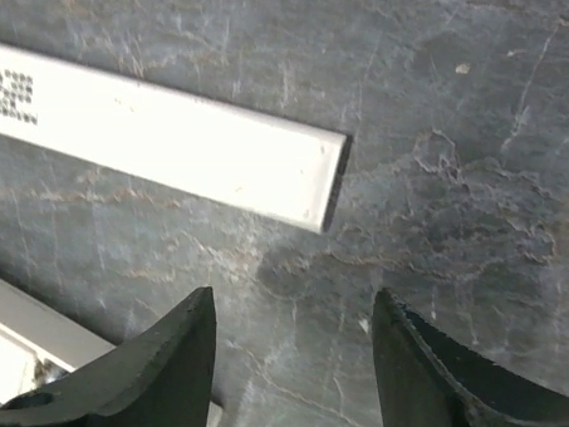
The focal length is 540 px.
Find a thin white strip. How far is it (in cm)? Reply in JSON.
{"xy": [253, 160], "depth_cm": 15.7}
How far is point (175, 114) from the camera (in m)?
0.16
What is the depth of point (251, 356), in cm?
17.5
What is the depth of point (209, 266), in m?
0.17
